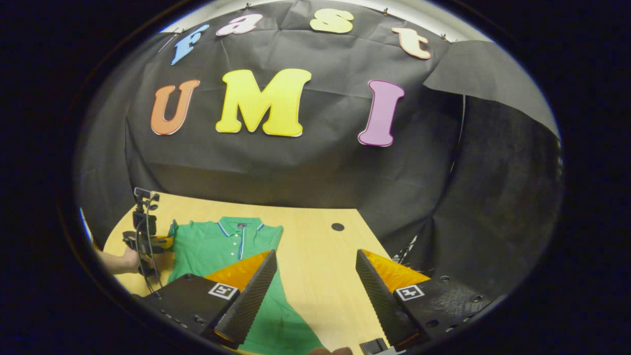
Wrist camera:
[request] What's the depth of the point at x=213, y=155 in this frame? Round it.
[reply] 58 cm
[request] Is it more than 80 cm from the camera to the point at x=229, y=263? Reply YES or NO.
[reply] NO
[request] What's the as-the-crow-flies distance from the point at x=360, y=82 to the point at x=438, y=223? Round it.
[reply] 85 cm
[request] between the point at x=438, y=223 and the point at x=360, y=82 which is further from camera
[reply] the point at x=438, y=223
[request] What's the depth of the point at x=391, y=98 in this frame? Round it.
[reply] 57 cm
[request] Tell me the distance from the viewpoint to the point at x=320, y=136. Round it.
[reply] 61 cm
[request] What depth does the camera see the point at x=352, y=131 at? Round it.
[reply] 61 cm
